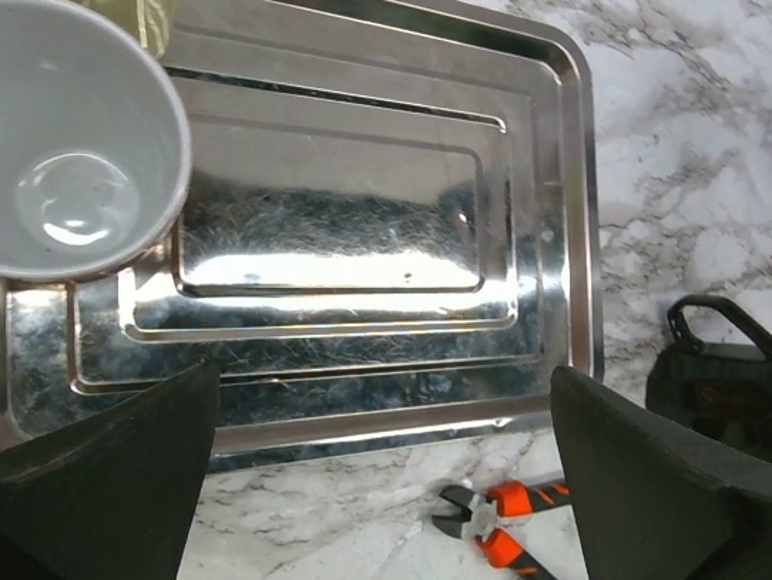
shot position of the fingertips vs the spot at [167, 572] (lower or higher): higher
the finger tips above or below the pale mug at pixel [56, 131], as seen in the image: below
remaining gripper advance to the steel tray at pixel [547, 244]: 19 centimetres
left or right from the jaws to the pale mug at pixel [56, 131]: left
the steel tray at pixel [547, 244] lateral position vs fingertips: 10 centimetres to the right
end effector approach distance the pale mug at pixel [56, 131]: 12 centimetres
